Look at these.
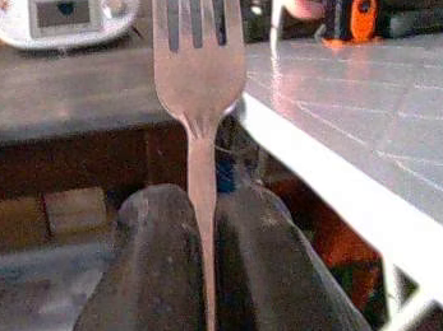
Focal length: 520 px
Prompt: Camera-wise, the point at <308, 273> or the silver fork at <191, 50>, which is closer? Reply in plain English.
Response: The point at <308, 273>, by the look of it.

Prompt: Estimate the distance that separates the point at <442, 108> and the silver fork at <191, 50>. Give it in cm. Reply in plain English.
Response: ~43.0 centimetres

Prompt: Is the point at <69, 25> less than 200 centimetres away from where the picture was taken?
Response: Yes

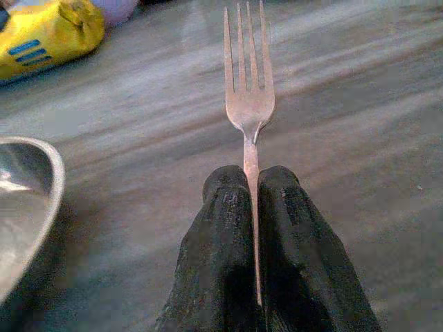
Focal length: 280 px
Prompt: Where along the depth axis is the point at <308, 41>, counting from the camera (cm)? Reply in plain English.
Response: 23.0 centimetres.

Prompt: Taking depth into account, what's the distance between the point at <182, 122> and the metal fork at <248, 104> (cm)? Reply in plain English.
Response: Around 6.7 centimetres.

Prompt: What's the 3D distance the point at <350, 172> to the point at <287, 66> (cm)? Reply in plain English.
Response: My estimate is 11.4 centimetres.

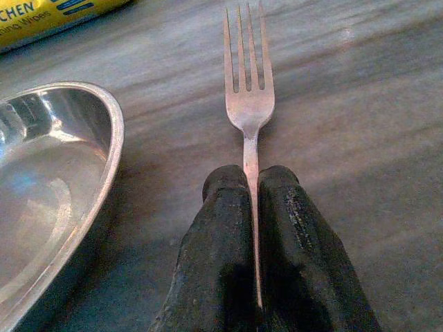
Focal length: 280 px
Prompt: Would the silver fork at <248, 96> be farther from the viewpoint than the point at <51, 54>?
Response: No

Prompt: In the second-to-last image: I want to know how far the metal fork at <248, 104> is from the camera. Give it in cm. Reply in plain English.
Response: 13.1 centimetres.

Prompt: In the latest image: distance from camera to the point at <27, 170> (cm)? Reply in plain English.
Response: It's roughly 15.0 centimetres from the lens.

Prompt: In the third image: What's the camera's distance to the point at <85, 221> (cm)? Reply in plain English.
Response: It's 8.0 centimetres away.

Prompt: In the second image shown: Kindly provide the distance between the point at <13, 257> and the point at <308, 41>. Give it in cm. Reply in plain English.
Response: Around 24.3 centimetres, point to point.

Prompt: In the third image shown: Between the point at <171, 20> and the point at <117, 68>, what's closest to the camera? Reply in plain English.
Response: The point at <117, 68> is in front.

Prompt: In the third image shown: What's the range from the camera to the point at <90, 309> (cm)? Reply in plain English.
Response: Roughly 9.2 centimetres.

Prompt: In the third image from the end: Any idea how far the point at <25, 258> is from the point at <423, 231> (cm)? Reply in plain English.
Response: Somewhere around 93.4 centimetres.

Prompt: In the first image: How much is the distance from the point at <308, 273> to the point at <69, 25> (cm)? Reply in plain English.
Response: Around 86.3 centimetres.

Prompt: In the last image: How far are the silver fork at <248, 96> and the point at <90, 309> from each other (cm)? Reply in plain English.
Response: It comes to 10.7 centimetres.

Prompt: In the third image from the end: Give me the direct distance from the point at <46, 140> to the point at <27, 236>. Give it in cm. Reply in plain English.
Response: roughly 60.5 centimetres

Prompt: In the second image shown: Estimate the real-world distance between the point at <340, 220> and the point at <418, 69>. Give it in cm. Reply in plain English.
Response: approx 12.3 centimetres

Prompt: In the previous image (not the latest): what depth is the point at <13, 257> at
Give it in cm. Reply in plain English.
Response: Estimated at 12.9 centimetres.

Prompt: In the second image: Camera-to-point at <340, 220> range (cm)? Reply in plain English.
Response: Estimated at 11.1 centimetres.

